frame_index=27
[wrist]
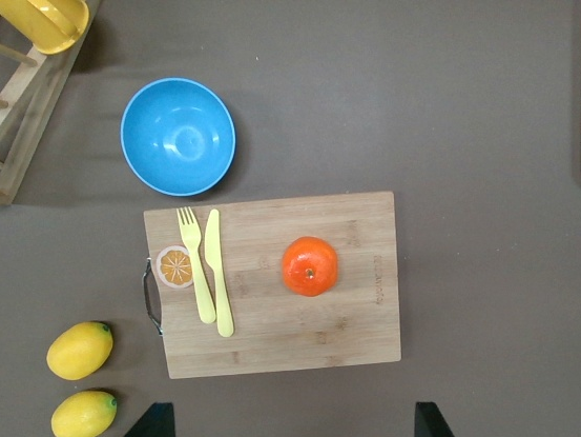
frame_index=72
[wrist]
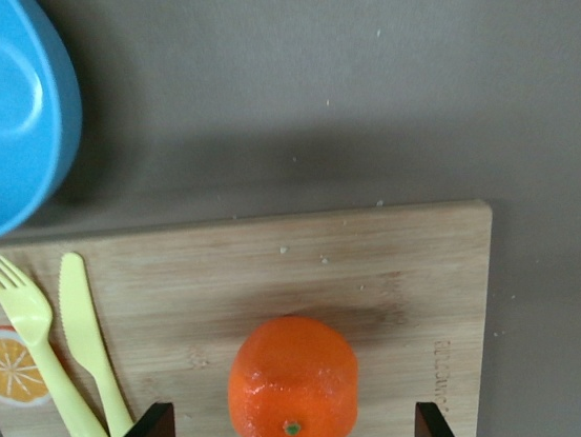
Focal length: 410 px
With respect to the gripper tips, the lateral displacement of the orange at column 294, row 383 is 0.3cm to the left.
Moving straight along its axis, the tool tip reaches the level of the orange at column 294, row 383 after 3.1cm.
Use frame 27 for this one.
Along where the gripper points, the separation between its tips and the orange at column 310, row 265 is 32.7cm.
